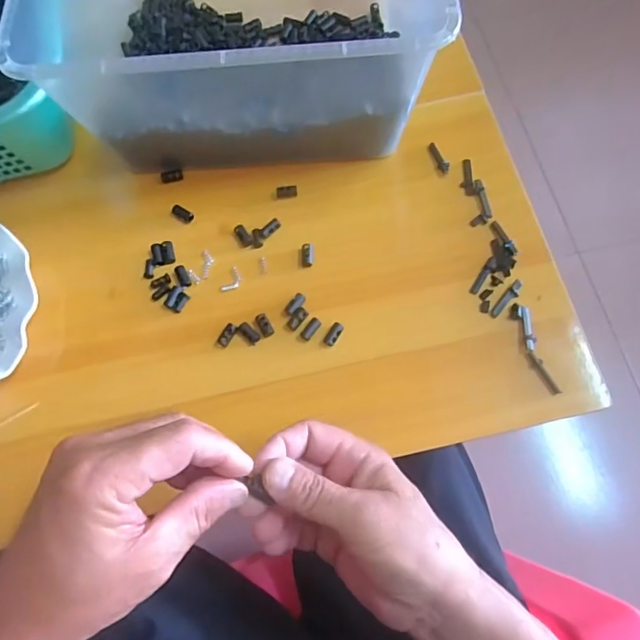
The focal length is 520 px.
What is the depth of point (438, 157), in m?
0.44
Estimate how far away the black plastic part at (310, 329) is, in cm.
40.2
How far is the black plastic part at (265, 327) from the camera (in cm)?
40.9
